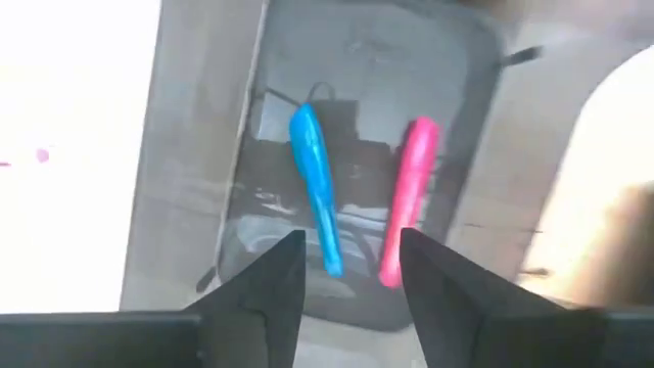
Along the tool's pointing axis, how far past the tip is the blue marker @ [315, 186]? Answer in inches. 2.2 inches ahead.
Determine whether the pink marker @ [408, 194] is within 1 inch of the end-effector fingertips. no
